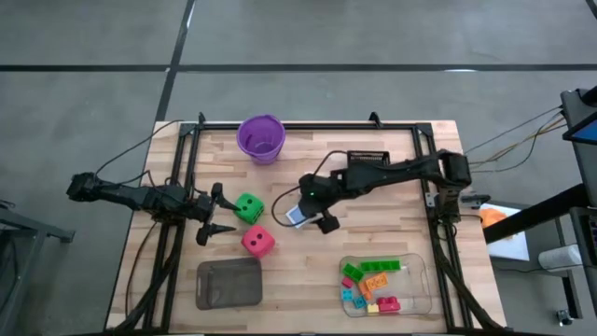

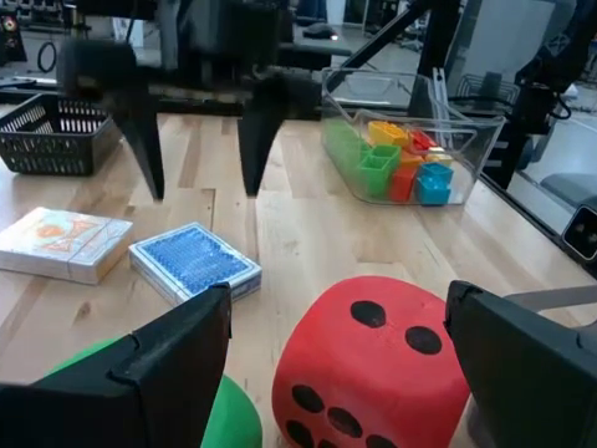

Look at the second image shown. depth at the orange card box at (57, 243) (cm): 32.0
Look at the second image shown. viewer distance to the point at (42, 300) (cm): 29.2
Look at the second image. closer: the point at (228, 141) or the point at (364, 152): point at (364, 152)
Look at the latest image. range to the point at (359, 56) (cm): 69.8
